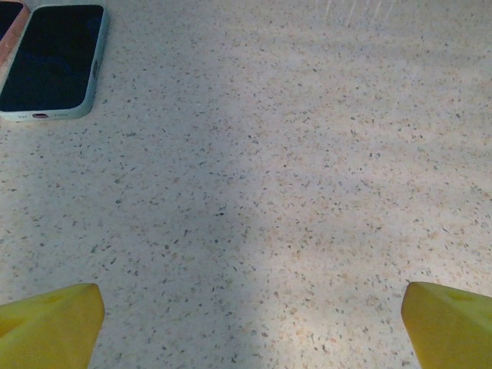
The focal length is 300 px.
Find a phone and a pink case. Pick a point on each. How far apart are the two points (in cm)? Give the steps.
Phone: at (51, 77), depth ~ 26.1 cm
Pink case: at (16, 32), depth ~ 29.5 cm
Difference in the image plane ~ 8.0 cm
Depth difference = 29.5 - 26.1 = 3.4 cm
Straight-line distance = sqrt(difference in the image plane**2 + depth difference**2) = sqrt(8.0**2 + 3.4**2) = 8.7 cm
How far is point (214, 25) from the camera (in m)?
0.323
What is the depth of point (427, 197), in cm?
22.8
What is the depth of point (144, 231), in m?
0.205
